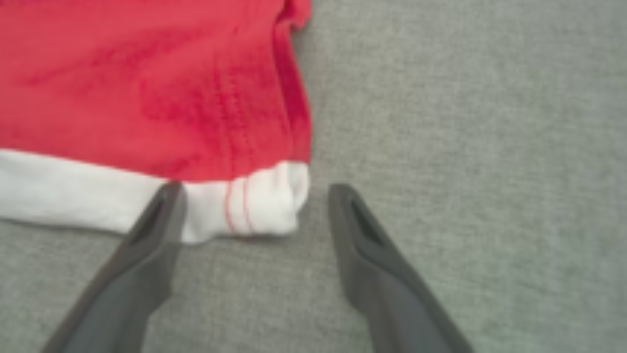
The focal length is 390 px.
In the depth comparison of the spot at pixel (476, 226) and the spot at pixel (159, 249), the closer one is the spot at pixel (159, 249).
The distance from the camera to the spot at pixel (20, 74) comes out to 107 mm.
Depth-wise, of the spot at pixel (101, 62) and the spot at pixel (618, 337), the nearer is the spot at pixel (618, 337).
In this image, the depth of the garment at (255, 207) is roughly 96 mm.
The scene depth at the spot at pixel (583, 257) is 101 mm.
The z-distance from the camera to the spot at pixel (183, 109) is 109 mm.
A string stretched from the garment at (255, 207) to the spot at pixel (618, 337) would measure 81 mm.
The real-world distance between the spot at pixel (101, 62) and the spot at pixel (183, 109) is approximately 36 mm.
